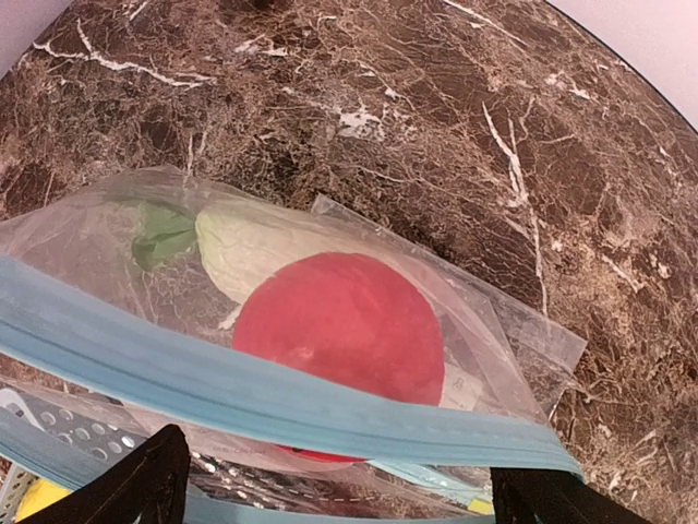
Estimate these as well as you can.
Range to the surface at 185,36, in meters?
0.264 m, roughly.
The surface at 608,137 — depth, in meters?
Roughly 0.236 m.
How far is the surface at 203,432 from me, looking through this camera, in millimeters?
About 208 mm.
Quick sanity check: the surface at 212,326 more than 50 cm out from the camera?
Nope
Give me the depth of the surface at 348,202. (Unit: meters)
Roughly 0.231 m.
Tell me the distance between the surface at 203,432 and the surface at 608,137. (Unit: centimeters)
They're about 36.8 cm apart.
